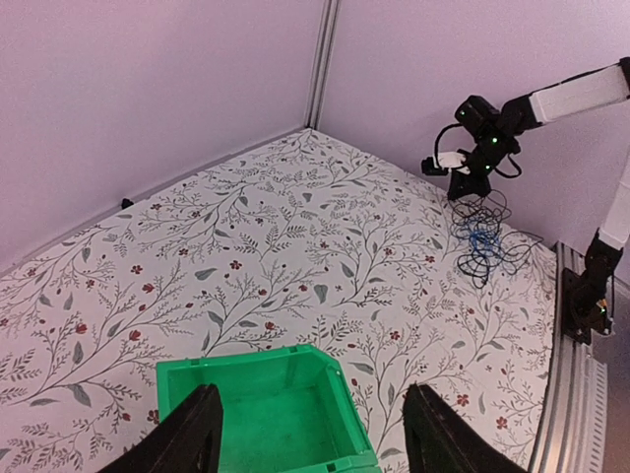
Give me the range from the camera to the spot at pixel (194, 410).
Options: 7.5 centimetres | 12.4 centimetres
7.5 centimetres
How much further from the camera does the spot at pixel (335, 207) appear to be than the spot at pixel (169, 331)?
Options: 24.8 centimetres | 45.6 centimetres | 83.7 centimetres
24.8 centimetres
How far apart, point to point, are the spot at pixel (479, 415) and the spot at pixel (169, 331)?
Options: 16.1 centimetres | 24.9 centimetres | 38.7 centimetres | 60.0 centimetres
38.7 centimetres
The spot at pixel (425, 86) to the spot at pixel (455, 364), how far?
Options: 35.3 centimetres | 60.7 centimetres | 20.5 centimetres
60.7 centimetres
what's the real distance the spot at pixel (335, 207) to the spot at pixel (194, 410)
Options: 20.7 centimetres | 33.7 centimetres | 54.8 centimetres
54.8 centimetres
Tell me how far into the scene the spot at pixel (479, 415) sits, measured from the camera.
Options: 33.0 centimetres | 80.9 centimetres | 51.7 centimetres
33.0 centimetres
